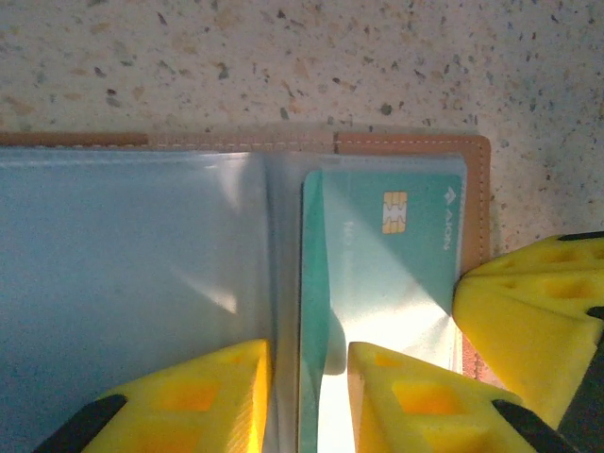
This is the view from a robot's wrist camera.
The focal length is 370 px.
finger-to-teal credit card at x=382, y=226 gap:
4.0 cm
